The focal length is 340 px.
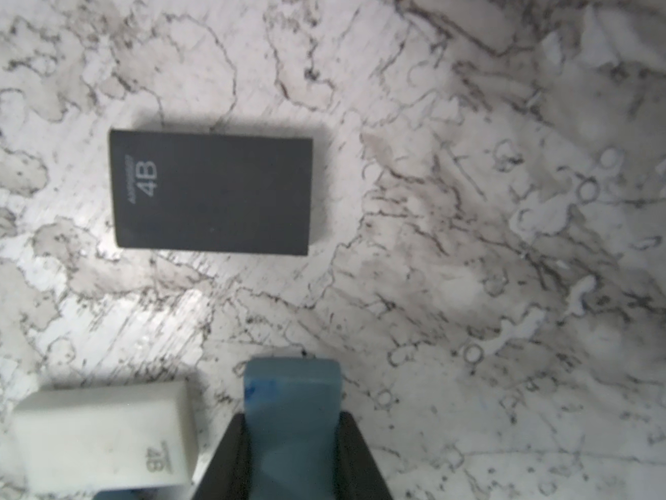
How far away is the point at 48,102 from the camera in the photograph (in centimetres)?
7.8

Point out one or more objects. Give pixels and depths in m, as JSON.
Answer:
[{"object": "slate-blue block eraser", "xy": [290, 406], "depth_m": 0.085}, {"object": "white block eraser", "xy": [106, 437], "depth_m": 0.089}, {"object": "black flat eraser", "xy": [212, 192], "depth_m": 0.077}]

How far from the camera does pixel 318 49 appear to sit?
0.08 meters

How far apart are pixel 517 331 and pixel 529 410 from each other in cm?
2.4

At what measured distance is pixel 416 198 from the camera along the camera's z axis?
0.09 meters

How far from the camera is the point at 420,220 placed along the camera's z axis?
92 mm

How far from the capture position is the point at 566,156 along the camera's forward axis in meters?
0.09

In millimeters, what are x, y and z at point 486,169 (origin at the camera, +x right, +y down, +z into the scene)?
(38, -19, 91)

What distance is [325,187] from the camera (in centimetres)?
8.8

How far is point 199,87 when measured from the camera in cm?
8.0

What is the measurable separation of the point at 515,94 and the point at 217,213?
0.252 ft

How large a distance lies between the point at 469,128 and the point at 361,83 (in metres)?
0.03

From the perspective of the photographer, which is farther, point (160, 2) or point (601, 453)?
point (601, 453)

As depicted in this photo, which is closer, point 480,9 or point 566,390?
point 480,9

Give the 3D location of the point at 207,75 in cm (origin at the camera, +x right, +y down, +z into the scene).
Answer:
(-3.1, -4.0, 8.0)

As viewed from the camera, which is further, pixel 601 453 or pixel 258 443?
pixel 601 453

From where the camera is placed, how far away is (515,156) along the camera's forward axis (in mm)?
91
